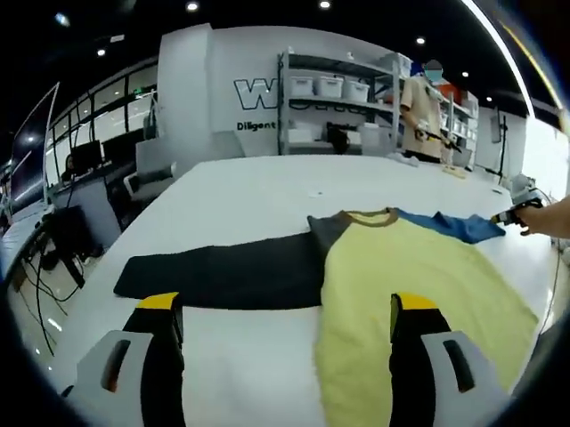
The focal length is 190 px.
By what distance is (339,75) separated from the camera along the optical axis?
2204mm

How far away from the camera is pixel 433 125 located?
106.3cm

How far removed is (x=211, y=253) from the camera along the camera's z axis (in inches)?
10.25

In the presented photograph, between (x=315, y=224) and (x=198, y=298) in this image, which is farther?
(x=315, y=224)

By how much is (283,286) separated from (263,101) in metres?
2.59

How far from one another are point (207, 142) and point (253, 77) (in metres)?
1.09

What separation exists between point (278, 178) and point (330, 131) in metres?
1.91

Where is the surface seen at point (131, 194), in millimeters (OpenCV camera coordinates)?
(-1572, -189, 1390)

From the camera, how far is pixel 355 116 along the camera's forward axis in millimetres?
2533

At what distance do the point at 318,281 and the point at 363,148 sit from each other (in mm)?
1920

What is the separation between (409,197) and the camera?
471mm

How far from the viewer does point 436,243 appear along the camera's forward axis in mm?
266

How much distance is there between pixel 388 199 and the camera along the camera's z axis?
0.45 metres

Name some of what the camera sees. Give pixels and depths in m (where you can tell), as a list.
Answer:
- dark grey sleeve [223, 271]: 0.229 m
- white table [258, 192]: 0.495 m
- blue sleeve [455, 225]

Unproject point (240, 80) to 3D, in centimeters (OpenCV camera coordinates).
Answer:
(-64.8, -178.0, 202.0)

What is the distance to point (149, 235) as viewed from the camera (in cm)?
30.2

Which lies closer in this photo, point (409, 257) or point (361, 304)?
point (361, 304)

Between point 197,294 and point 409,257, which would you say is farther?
point 409,257
